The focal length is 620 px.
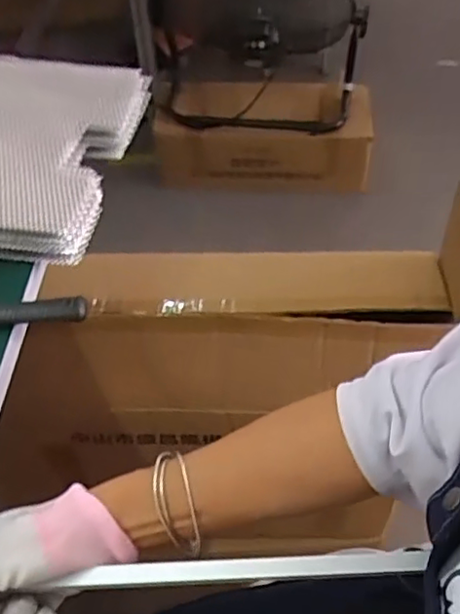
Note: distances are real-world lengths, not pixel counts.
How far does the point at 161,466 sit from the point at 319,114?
5.566 ft

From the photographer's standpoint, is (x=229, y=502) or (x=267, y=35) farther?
(x=267, y=35)

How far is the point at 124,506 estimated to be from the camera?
36.4 centimetres

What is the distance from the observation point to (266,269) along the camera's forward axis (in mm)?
792

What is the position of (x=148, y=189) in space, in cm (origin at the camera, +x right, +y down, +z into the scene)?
(-22.9, -32.1, 182.8)

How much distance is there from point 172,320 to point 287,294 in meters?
0.200

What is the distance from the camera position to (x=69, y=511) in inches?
13.86

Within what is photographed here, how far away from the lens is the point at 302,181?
70.08 inches

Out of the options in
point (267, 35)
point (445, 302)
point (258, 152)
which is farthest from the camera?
point (258, 152)

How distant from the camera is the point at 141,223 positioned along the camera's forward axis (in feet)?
6.267

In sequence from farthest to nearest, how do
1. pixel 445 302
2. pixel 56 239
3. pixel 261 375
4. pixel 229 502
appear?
pixel 445 302 → pixel 261 375 → pixel 56 239 → pixel 229 502

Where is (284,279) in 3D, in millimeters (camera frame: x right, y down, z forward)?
(68, -29, 775)

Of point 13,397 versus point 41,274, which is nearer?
point 41,274

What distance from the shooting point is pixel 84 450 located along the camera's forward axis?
73.1 cm

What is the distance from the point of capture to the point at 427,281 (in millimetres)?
761

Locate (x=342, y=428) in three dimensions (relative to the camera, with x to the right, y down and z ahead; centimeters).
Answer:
(7.0, 7.7, 37.7)

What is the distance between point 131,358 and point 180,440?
0.460 ft

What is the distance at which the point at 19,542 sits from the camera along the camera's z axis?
1.120 ft

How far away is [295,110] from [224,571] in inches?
67.00

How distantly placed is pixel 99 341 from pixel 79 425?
0.470 feet

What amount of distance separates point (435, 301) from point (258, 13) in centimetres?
106.4

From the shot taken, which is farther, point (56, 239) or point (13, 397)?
point (13, 397)

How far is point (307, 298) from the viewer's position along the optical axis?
757 millimetres
